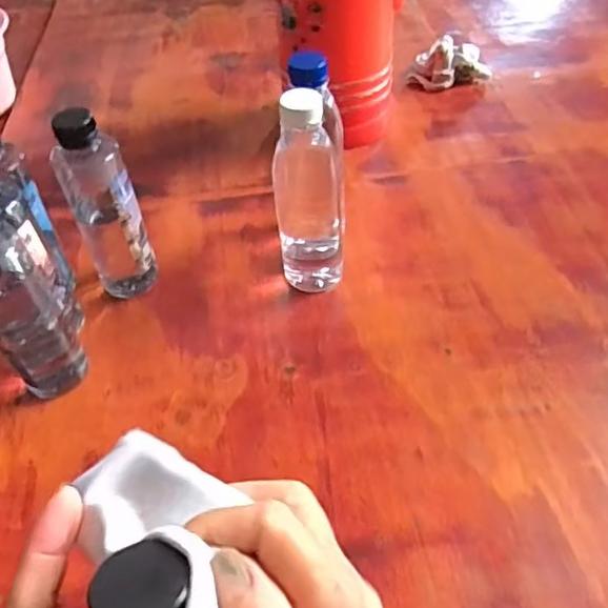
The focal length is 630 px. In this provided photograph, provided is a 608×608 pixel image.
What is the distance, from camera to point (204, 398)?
0.515 metres

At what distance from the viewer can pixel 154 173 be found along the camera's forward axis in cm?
72.1

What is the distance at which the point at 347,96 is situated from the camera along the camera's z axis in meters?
0.689

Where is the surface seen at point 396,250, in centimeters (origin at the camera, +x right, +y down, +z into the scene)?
(8.9, -5.2, 61.4)

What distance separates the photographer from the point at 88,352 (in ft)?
1.821

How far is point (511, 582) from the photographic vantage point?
401 mm

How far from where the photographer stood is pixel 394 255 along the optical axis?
0.611 metres

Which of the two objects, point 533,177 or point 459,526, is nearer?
point 459,526

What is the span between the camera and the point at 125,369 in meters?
0.540

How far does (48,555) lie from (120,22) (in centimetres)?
96.9

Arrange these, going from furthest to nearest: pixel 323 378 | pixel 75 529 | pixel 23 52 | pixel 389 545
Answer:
pixel 23 52 > pixel 323 378 > pixel 389 545 > pixel 75 529

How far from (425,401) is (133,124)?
0.529 meters

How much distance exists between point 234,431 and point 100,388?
0.409ft

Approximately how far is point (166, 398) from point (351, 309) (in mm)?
178

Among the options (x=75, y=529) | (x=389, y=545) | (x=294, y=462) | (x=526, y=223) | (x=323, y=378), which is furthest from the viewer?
(x=526, y=223)

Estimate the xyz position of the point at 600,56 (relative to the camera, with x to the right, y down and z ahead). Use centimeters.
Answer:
(39.5, -33.1, 84.4)

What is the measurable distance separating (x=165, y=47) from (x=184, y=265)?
1.589 ft

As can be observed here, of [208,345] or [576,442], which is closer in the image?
[576,442]

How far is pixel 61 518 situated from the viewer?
24.6 cm

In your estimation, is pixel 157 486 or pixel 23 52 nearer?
pixel 157 486

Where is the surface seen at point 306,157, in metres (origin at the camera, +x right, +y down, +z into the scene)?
(0.002, -0.117, 0.506)

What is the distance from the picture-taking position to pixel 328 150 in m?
0.505

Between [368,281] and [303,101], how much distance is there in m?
0.187
